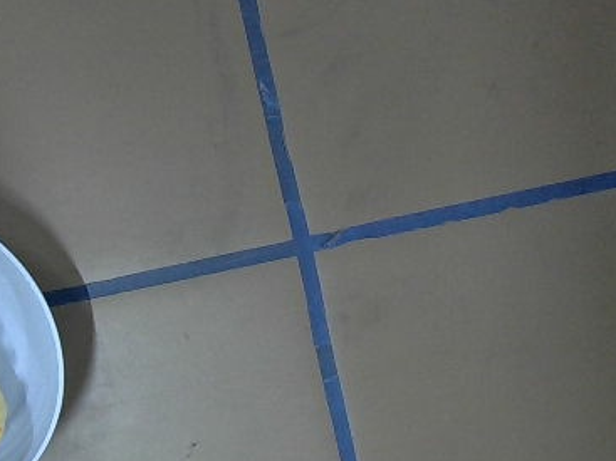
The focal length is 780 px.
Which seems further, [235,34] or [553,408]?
[553,408]

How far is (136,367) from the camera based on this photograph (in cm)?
47.7

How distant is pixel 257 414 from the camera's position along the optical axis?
0.479 m

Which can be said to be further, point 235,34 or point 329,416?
point 329,416

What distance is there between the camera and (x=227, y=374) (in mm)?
476

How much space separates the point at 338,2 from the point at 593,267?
0.213 metres

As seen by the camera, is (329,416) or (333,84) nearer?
(333,84)

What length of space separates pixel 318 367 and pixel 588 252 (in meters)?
0.174

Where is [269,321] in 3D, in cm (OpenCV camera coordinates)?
(-2.3, 5.5, 47.1)

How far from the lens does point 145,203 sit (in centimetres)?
46.2

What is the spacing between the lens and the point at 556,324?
0.468 m

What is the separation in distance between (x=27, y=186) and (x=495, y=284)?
284 mm

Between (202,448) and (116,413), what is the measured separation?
5.8 centimetres

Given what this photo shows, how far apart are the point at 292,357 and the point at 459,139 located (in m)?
0.162

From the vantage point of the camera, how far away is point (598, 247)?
461 millimetres

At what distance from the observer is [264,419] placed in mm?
480

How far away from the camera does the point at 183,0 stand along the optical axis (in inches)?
17.48

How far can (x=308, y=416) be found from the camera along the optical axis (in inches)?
18.86

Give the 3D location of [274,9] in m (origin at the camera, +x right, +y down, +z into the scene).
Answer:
(-0.019, -0.123, 0.444)

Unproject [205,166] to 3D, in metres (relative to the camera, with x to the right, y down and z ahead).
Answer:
(-0.060, -0.037, 0.458)

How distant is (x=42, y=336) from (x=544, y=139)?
12.47 inches
